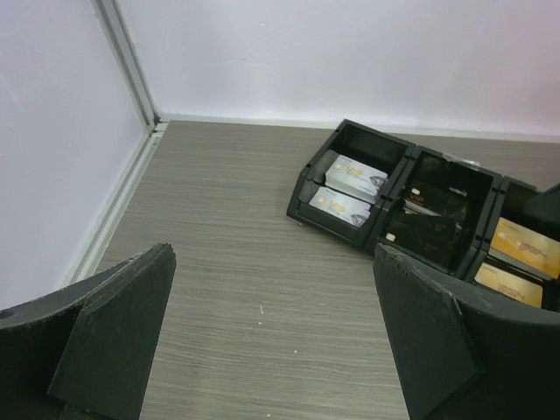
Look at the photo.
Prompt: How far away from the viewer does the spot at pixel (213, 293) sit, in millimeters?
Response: 456mm

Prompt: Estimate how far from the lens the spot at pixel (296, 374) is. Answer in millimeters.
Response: 392mm

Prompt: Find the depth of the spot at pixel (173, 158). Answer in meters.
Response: 0.618m

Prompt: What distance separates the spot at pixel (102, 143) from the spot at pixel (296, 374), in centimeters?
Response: 46.8cm

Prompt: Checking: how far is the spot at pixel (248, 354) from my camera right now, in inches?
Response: 16.0in

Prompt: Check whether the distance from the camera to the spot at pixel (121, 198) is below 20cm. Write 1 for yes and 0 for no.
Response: 0

